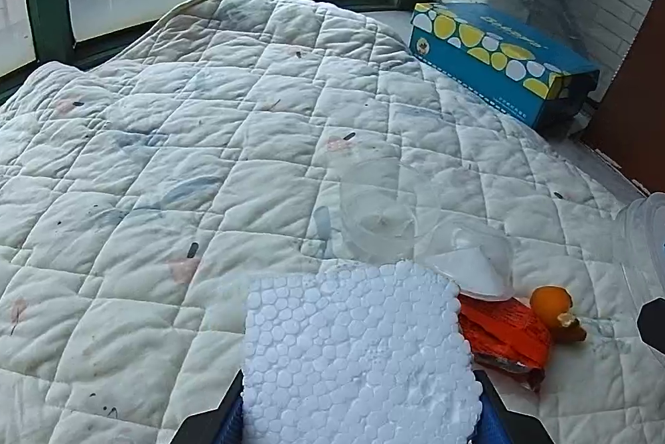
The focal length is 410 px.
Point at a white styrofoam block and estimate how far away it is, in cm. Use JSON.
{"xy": [355, 381], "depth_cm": 10.4}
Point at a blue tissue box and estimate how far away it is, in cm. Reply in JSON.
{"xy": [499, 62], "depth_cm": 42.0}
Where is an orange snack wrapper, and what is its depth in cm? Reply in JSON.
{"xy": [503, 340], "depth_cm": 22.5}
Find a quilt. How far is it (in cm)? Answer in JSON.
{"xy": [91, 233], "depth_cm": 25.5}
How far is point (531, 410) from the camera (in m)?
0.233
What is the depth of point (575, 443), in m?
0.222
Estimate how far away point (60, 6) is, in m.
0.335
